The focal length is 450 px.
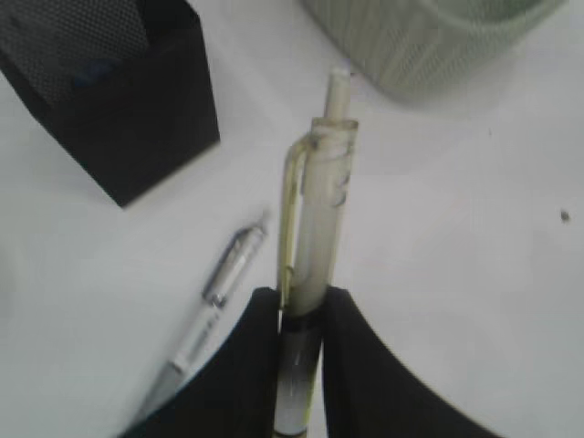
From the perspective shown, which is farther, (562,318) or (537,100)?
(537,100)

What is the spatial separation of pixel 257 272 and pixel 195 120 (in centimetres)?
9.2

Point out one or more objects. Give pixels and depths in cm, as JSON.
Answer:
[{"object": "cream pen", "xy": [319, 229], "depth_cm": 10.2}, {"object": "holder", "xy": [119, 101], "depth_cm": 18.1}]

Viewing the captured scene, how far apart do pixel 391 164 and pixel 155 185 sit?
147 millimetres

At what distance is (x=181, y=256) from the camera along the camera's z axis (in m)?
0.258

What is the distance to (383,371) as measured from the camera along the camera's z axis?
0.261ft

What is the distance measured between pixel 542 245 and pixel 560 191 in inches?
1.60

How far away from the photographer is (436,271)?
27.0 cm

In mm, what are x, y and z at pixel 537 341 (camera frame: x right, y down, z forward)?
(142, 79, 263)

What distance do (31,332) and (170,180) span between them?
0.357ft

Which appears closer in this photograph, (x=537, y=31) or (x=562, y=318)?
(x=562, y=318)

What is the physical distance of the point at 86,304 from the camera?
0.806ft

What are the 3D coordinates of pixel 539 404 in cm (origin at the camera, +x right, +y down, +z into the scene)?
(13.7, 11.1, 25.1)

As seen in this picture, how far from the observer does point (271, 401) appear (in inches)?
3.71

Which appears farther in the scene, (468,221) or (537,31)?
(537,31)

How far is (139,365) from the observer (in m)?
0.238

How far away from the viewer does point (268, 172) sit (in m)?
0.279

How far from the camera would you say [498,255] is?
0.909 feet
